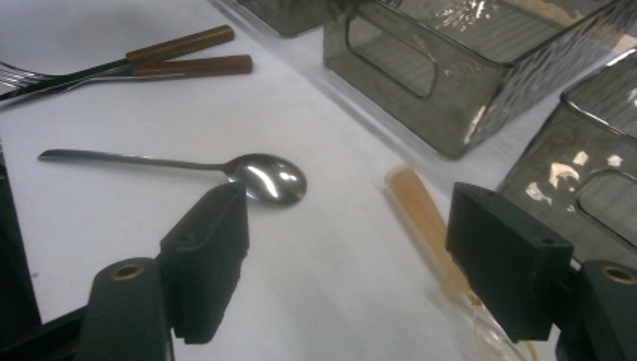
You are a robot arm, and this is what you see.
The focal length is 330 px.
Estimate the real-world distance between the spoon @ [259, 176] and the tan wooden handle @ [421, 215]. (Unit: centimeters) 10.0cm
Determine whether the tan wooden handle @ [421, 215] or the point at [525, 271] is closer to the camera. the point at [525, 271]
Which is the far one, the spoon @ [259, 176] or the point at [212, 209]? the spoon @ [259, 176]
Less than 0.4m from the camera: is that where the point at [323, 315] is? yes
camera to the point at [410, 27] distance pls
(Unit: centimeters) 19.4cm
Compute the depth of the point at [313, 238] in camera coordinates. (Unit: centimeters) 18.8cm
